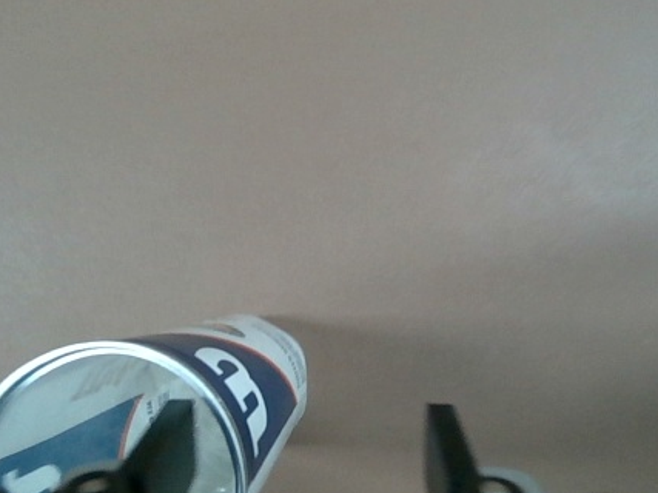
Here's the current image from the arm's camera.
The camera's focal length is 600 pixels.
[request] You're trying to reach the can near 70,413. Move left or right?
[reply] left
